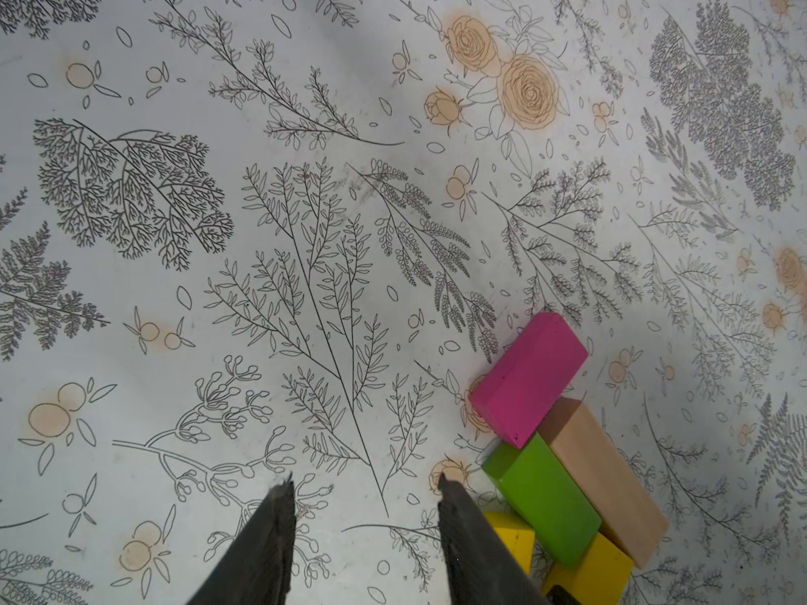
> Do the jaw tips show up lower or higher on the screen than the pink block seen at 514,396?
Lower
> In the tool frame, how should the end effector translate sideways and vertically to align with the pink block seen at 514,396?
Right: 7.5 centimeters / down: 2.4 centimeters
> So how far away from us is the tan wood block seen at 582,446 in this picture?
17.4 centimeters
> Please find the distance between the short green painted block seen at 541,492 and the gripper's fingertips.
12.1 centimeters
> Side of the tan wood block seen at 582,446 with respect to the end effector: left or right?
Right
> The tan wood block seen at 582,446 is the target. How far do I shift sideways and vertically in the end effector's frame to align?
Right: 11.5 centimeters / down: 5.2 centimeters
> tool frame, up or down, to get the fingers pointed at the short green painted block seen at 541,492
Down
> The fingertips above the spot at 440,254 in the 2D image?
Nope
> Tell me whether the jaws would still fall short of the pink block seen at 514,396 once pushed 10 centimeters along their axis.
Nope
